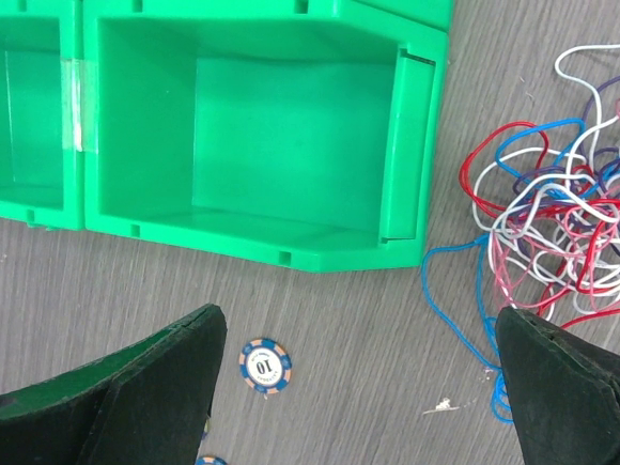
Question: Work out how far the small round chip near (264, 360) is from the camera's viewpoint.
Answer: Approx. 12.7 inches.

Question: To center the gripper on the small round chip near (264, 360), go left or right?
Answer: Left.

